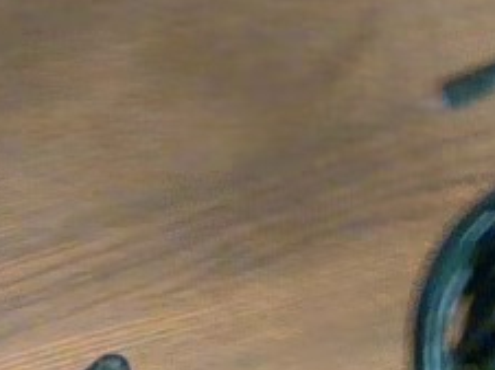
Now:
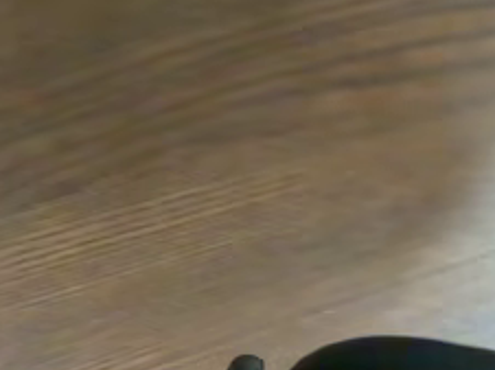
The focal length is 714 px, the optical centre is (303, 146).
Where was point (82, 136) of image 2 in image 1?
[275, 222]
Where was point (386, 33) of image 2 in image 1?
[494, 142]
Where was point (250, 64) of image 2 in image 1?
[393, 168]
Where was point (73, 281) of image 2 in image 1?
[270, 328]
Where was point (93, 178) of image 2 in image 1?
[283, 252]
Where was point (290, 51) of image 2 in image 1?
[421, 157]
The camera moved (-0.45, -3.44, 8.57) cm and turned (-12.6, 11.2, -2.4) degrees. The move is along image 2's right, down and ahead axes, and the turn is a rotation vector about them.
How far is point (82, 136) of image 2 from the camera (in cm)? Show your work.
Match in image 1: (275, 222)
Lens distortion: small
With the camera's turn undone = (275, 222) rotated by (12.6, -11.2, 2.4) degrees = (132, 60)
Disparity in y = 60 - 136 = -76 px
Pixels from centre = 60 - 146 = -86 px
Depth = (focal length × move down - pixels from centre × move ahead) / disparity = (714 × (-3.44) - (-86) × 8.57) / (-76) = (-2456.16 - (-737.02)) / (-76) = -1719.14 / (-76) = 22.6 cm
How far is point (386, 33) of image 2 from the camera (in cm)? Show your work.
Match in image 1: (494, 142)
Lens distortion: small
With the camera's turn undone = (494, 142) rotated by (12.6, -11.2, 2.4) degrees = (356, -10)
Disparity in y = -10 - 33 = -43 px
Pixels from centre = -10 - 146 = -156 px
Depth = (focal length × move down - pixels from centre × move ahead) / disparity = (714 × (-3.44) - (-156) × 8.57) / (-43) = (-2456.16 - (-1336.92)) / (-43) = -1119.24 / (-43) = 26.0 cm
